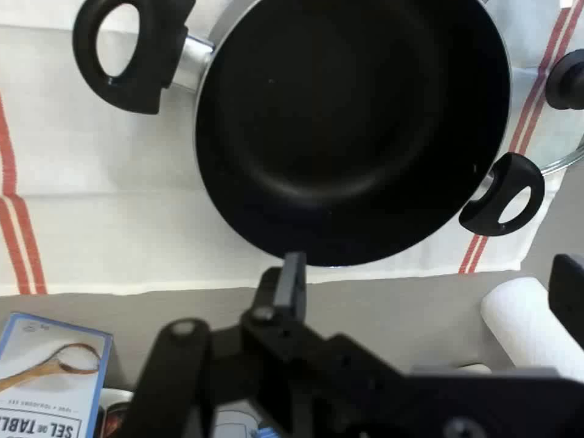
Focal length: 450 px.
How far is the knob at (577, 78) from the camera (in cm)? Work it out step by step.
True size ≈ 6.2 cm
Edge pixels: (577, 49), (577, 109)
Apparent size = 109 - 49 = 60 px
Depth = focal length * true size / apparent size = 450 * 6.2 / 60 = 46.5 cm
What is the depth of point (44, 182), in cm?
40.0
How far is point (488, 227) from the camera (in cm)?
41.9
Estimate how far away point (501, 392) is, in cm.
9.2
